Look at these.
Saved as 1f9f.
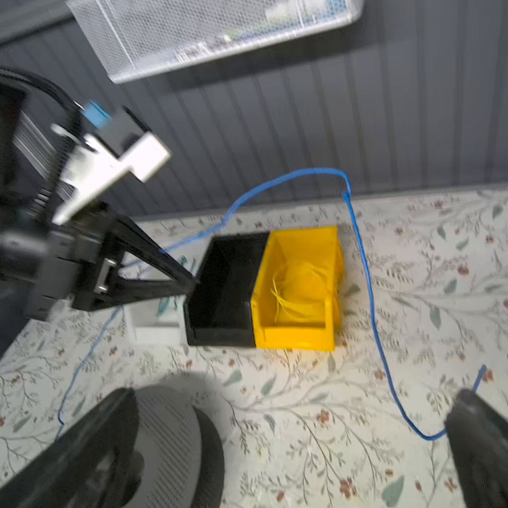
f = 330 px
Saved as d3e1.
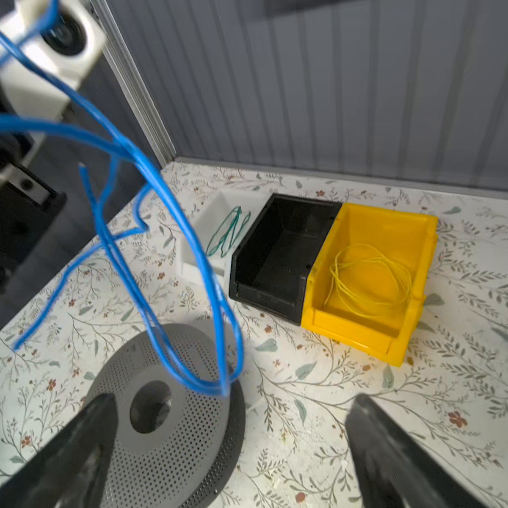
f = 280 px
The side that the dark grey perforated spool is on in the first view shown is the left.
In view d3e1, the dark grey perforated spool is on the left.
